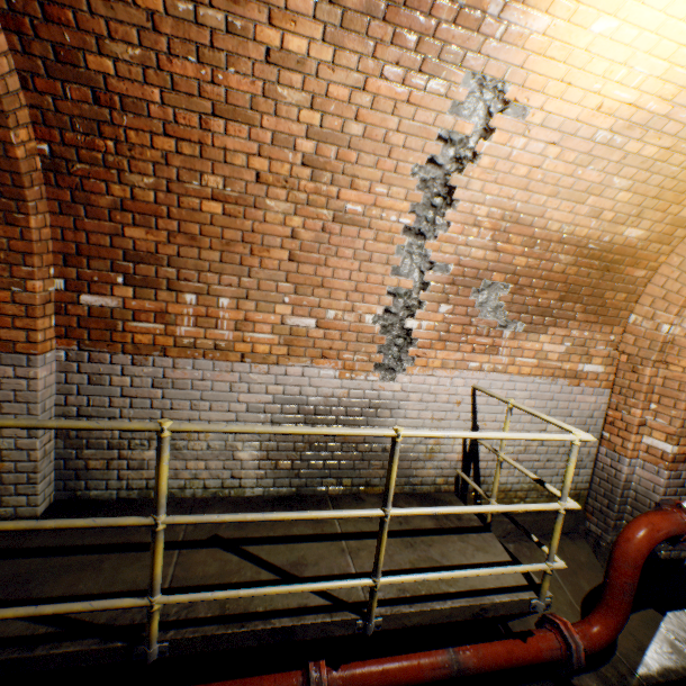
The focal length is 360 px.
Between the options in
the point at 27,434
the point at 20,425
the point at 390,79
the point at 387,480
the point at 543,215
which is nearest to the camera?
the point at 20,425

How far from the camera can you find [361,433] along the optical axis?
2.03 meters

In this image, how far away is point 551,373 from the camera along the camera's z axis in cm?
400

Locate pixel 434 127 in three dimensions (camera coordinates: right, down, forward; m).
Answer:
(0.66, -1.55, 2.60)

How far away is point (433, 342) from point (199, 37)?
2.88 m

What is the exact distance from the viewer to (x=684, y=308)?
11.9 feet

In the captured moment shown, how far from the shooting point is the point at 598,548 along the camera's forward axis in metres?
4.07

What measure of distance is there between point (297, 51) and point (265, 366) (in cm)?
227

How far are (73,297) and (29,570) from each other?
6.15 feet

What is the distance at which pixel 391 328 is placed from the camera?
3.45 m

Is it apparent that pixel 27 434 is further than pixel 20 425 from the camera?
Yes

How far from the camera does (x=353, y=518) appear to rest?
3.25 m

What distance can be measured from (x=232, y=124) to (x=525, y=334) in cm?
332

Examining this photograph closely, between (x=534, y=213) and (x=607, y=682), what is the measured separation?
397 centimetres

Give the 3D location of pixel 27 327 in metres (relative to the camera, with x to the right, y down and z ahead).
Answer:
(-2.24, -0.11, 2.58)

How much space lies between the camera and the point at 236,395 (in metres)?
3.23

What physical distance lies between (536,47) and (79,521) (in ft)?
12.0

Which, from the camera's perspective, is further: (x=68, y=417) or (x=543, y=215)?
(x=543, y=215)

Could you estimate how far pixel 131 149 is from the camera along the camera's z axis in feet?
8.14

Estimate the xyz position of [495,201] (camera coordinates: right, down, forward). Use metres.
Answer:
(1.31, -1.21, 3.08)

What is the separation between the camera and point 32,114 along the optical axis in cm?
229

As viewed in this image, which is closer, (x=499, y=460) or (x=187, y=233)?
(x=187, y=233)

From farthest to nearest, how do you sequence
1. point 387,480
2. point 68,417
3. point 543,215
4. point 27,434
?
point 543,215 > point 68,417 > point 27,434 > point 387,480
